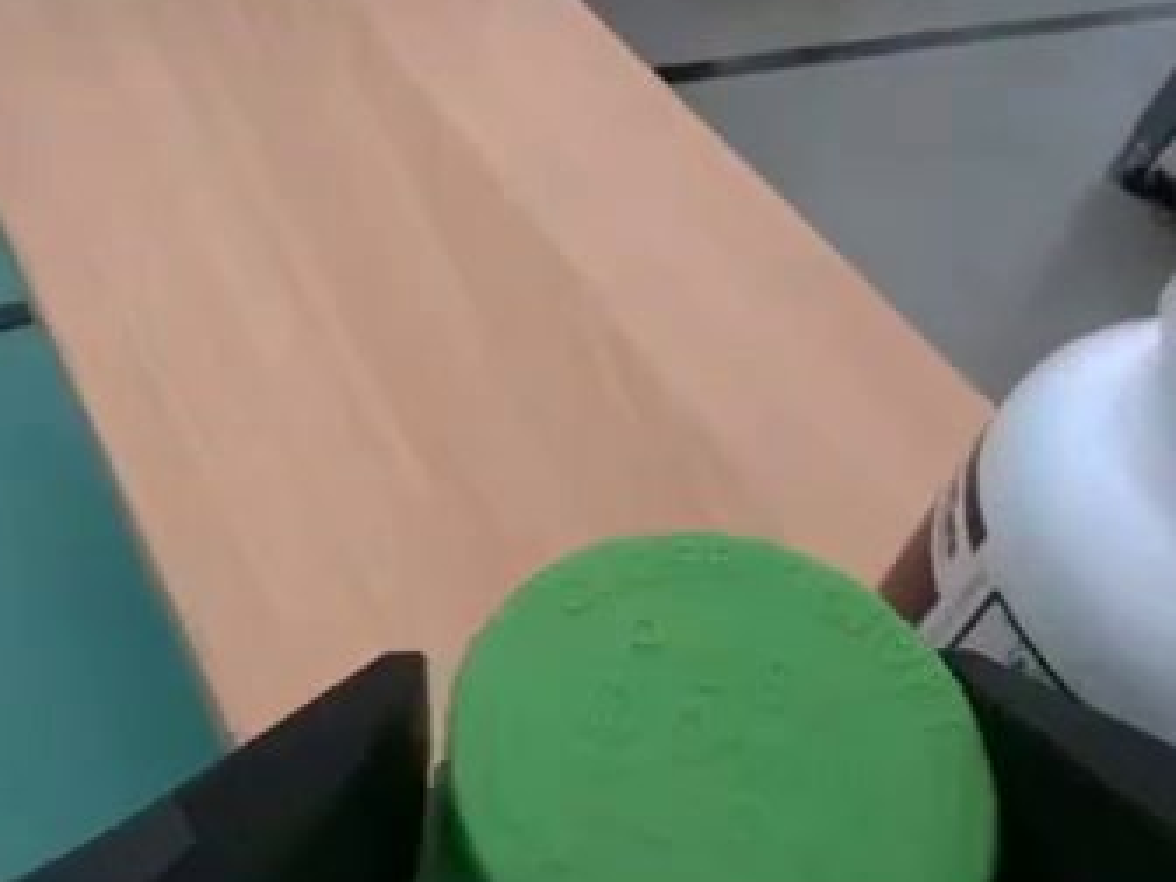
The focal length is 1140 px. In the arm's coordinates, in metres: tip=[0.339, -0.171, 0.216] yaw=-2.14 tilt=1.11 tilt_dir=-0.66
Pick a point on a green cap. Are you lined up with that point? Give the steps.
Green cap: at (719, 824)
Spot straight below the gripper: (675, 691)
Error right in the picture ~ -0.003 m
Error up in the picture ~ -0.023 m
Picture right, in the arm's axes = (cos(yaw), sin(yaw)) = (cos(-2.14), sin(-2.14)) = (-0.539, -0.842)
Picture up, in the arm's axes = (-sin(yaw), cos(yaw)) = (0.842, -0.539)
Move = error right * picture right + error up * picture up = -0.003 * (-0.539, -0.842) + (-0.023) * (0.842, -0.539) = (-0.018, 0.015) m
Target = tip + move = (0.339, -0.171) + (-0.018, 0.015) = (0.321, -0.156) m
Length of the move = sqrt((-0.018)**2 + 0.015**2) = 0.023 m
Lined up (within 0.02 m)? 0.023 >= 0.02, so no
